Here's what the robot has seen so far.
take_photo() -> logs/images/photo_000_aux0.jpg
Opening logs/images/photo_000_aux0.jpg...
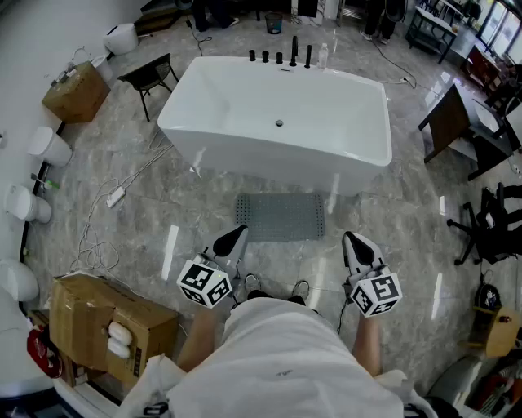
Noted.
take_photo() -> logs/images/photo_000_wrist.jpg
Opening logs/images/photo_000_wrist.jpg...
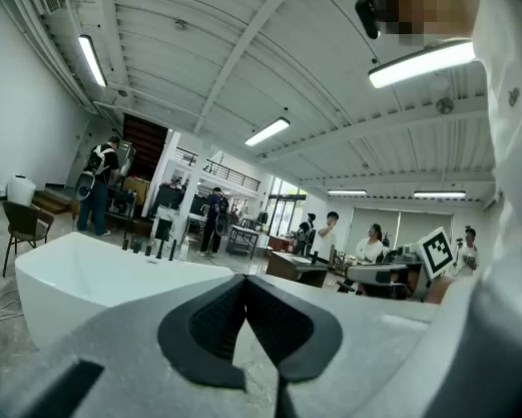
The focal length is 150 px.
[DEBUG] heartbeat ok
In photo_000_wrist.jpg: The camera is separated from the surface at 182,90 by 6.5 ft.
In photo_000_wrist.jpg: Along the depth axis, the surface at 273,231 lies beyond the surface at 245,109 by 10.1 ft.
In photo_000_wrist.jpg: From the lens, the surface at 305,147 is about 9.3 ft away.
